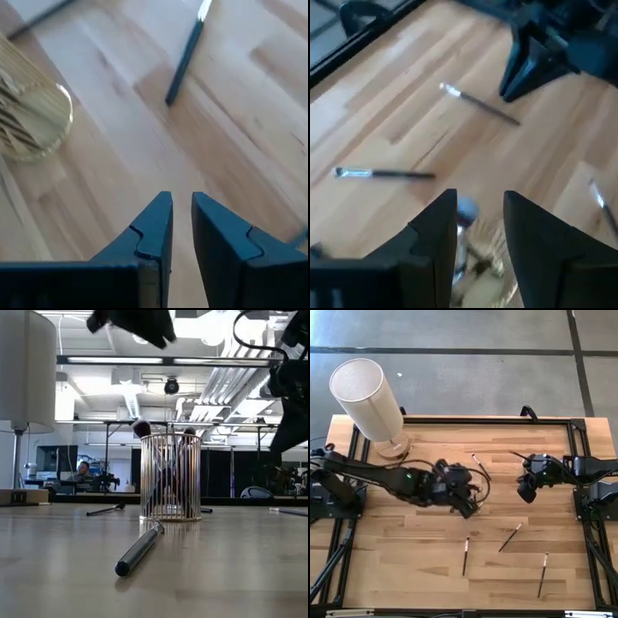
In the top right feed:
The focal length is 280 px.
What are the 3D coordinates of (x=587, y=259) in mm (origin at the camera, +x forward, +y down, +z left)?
(58, 22, -26)

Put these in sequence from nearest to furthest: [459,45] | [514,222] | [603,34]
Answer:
[514,222] < [603,34] < [459,45]

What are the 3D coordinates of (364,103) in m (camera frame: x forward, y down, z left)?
(0.424, -0.077, 0.154)

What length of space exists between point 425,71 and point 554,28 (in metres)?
0.255

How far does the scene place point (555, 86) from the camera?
1.468ft

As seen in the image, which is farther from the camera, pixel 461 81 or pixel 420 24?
pixel 420 24

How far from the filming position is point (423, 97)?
431 millimetres

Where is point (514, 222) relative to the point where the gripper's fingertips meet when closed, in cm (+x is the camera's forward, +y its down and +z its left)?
(-1.8, 0.3, -0.8)

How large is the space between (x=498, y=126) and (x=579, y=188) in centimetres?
13.9

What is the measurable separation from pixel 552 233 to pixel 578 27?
0.746 feet

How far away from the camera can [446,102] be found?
0.427 m

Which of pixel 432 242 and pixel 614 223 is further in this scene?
pixel 614 223

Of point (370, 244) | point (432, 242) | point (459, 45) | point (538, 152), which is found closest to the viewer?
point (432, 242)

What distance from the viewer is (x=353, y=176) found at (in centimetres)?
36.2

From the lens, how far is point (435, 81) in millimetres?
449

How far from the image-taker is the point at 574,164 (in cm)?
37.6

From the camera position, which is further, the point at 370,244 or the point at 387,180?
the point at 387,180

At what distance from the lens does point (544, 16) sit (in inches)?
10.11

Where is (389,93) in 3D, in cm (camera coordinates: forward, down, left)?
(43.4, -9.5, 11.7)

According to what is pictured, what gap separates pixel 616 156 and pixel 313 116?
0.441m

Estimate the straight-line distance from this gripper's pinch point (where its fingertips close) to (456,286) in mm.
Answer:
224

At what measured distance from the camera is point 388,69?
46.2cm

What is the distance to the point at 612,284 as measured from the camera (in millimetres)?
46

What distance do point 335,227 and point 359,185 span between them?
5.7 centimetres

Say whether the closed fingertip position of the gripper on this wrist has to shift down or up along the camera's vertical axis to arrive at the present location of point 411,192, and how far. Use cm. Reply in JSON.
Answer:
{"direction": "down", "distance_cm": 3.0}

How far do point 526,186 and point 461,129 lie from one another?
0.124 meters

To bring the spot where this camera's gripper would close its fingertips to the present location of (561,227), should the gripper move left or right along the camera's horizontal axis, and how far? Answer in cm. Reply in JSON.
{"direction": "right", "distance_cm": 1.8}
